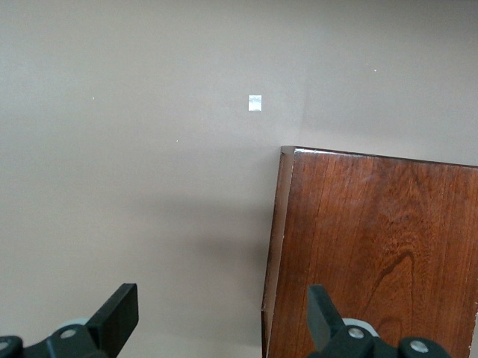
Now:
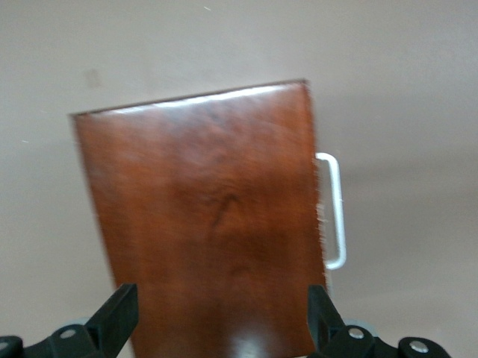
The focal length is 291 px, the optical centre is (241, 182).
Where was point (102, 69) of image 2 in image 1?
[267, 97]
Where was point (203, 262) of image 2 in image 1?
[362, 304]
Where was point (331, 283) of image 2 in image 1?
hidden
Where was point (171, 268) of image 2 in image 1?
[332, 301]
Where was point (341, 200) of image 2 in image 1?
hidden
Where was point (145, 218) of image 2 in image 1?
[327, 251]
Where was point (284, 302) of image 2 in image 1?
out of view
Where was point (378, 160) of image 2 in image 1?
out of view
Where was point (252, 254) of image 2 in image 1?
[408, 309]
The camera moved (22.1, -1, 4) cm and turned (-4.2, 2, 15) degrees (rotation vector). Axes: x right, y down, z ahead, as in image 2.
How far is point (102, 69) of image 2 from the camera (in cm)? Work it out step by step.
In image 1: (267, 97)
Lens distortion: small
Without the rotation = (267, 97) rotated by (4.2, -2, -15) degrees = (231, 71)
Shift in x = 231 − 102 = 129 px
Pixels from centre = 231 − 241 = -10 px
Depth = (focal length × move right − pixels from centre × move ahead) / shift = (291 × 22.1 − (-10) × 4) / 129 = (6431.1 − (-40)) / 129 = 6471.1 / 129 = 50.2 cm
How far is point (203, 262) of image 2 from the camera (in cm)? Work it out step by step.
In image 1: (362, 304)
Lens distortion: small
Without the rotation = (362, 304) rotated by (4.2, -2, -15) degrees = (371, 246)
Shift in x = 371 − 203 = 168 px
Pixels from centre = 371 − 241 = 130 px
Depth = (focal length × move right − pixels from centre × move ahead) / shift = (291 × 22.1 − 130 × 4) / 168 = (6431.1 − 520) / 168 = 5911.1 / 168 = 35.2 cm
